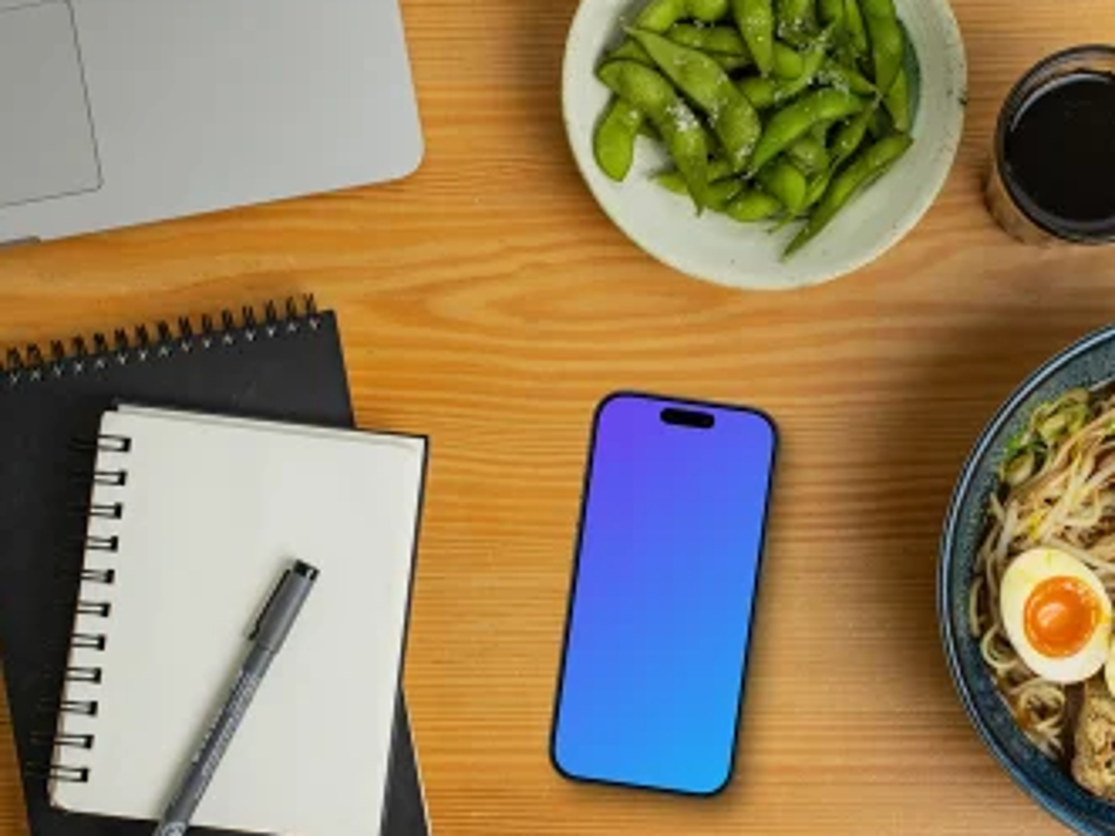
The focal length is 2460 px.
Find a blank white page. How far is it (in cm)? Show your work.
Pixel: (210, 611)
Endpoints: (217, 827), (267, 423)
Span in pixels = √((267 - 217)² + (827 - 423)²) = 407 px
Physical span ≈ 15.8 cm
Distance from the camera = focal length × physical span / span in pixels = 2460 × 15.8 / 407 = 95.5 cm
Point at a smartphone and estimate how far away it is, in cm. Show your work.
Pixel: (665, 594)
Endpoints: (638, 783), (688, 402)
Span in pixels = √((688 - 638)² + (783 - 402)²) = 384 px
Physical span ≈ 15.5 cm
Distance from the camera = focal length × physical span / span in pixels = 2460 × 15.5 / 384 = 99.3 cm
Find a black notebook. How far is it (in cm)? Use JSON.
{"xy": [48, 541], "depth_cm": 97.0}
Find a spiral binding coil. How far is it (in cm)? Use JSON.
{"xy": [139, 345], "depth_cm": 97.0}
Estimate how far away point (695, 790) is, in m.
0.985
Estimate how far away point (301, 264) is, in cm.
98.2
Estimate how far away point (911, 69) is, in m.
0.953
